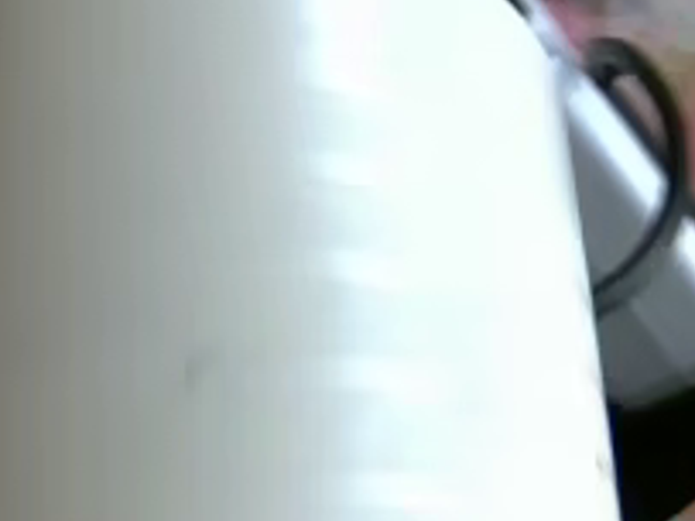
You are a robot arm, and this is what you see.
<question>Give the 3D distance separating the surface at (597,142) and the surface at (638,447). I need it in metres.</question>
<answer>about 0.131 m</answer>
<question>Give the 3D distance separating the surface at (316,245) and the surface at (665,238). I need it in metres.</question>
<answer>about 0.287 m</answer>
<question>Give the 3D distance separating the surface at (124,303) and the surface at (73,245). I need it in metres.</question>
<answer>about 0.005 m</answer>
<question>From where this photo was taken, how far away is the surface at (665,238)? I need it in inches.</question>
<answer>about 13.6 in</answer>
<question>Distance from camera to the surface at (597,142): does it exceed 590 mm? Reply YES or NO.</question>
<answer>NO</answer>
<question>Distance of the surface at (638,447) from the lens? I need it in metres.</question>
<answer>about 0.398 m</answer>
